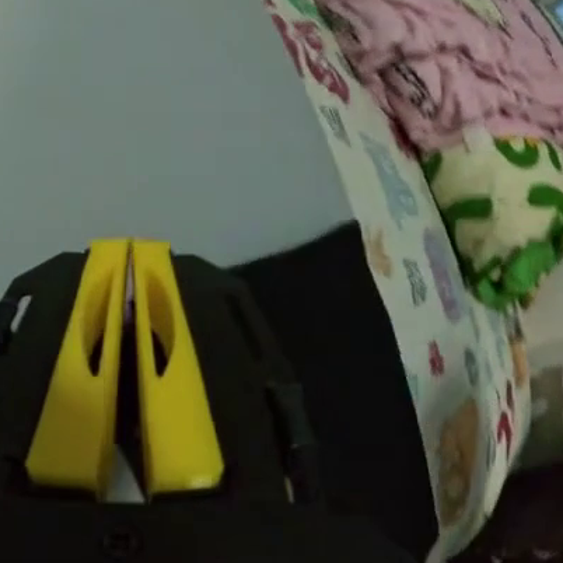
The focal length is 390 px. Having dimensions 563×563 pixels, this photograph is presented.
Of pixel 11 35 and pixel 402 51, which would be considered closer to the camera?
pixel 11 35

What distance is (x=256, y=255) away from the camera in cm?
32.0

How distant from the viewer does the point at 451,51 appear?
2.260ft

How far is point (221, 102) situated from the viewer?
1.139 feet

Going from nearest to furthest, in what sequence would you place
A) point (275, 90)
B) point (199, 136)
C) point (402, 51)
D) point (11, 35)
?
point (11, 35) → point (199, 136) → point (275, 90) → point (402, 51)

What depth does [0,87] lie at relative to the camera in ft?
0.607

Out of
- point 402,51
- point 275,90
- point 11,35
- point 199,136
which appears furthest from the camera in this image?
point 402,51

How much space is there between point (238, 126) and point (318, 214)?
12.0 cm

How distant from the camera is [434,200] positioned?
30.79 inches

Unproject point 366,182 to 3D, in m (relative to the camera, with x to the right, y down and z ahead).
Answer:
(0.120, -0.128, 0.535)

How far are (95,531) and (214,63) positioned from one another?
16.09 inches

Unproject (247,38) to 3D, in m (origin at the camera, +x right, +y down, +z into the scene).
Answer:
(-0.024, -0.295, 0.430)

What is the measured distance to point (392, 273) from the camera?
0.513m

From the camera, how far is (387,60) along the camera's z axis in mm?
668

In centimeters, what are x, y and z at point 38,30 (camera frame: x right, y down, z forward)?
(-17.1, -19.3, 21.6)

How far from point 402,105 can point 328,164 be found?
38.3cm

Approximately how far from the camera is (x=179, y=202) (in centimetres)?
27.4

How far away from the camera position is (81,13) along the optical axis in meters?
0.252

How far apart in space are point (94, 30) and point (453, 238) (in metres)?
0.731

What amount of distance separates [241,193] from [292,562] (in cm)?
30.0

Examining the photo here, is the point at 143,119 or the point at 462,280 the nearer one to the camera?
the point at 143,119

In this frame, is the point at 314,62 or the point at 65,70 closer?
the point at 65,70

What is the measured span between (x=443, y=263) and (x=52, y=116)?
0.650 metres
